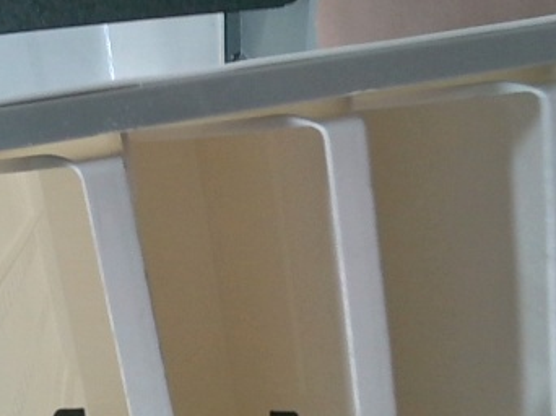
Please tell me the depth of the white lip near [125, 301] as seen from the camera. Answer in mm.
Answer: around 164 mm
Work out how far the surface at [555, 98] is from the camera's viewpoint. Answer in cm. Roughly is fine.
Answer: around 20 cm
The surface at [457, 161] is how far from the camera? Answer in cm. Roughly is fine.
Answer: around 23 cm
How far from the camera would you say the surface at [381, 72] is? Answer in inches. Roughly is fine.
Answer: around 7 in
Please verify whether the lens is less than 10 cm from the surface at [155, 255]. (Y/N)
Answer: N
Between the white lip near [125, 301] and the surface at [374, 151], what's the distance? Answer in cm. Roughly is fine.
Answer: around 9 cm
